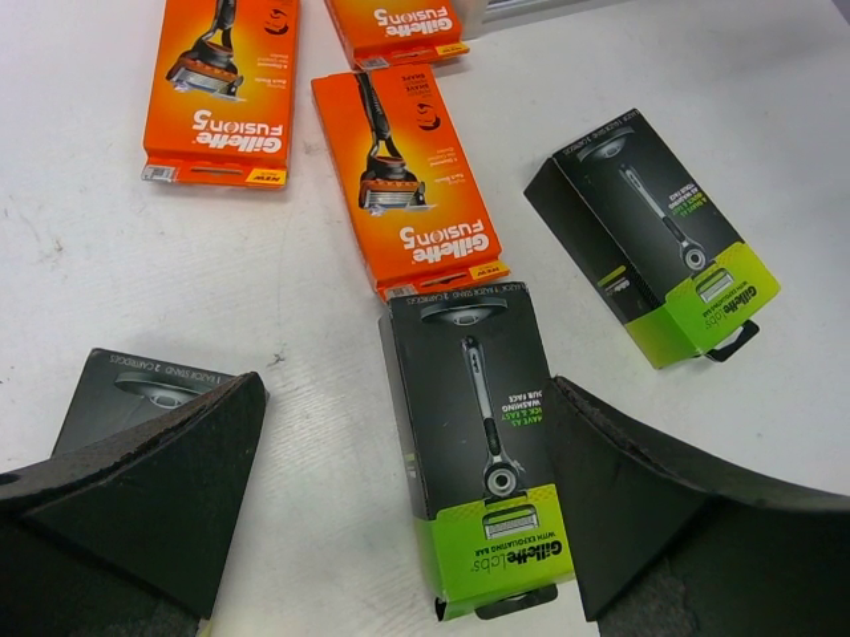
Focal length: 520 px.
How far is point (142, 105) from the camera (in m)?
0.396
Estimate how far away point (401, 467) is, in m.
0.358
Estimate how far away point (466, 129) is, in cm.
44.4
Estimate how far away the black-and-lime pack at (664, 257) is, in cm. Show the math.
Physical size ≈ 19.8 cm
Edges: (577, 141), (736, 351)
Size in the image = √((736 - 577)² + (351 - 141)²) = 263 px
Distance = focal length · physical size / size in the image = 520 · 19.8 / 263 = 39.1 cm
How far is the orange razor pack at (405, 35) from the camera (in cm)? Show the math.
Physical size ≈ 10.2 cm
Edges: (339, 35), (460, 35)
Size in the image = 460 - 339 = 121 px
Distance = focal length · physical size / size in the image = 520 · 10.2 / 121 = 43.8 cm
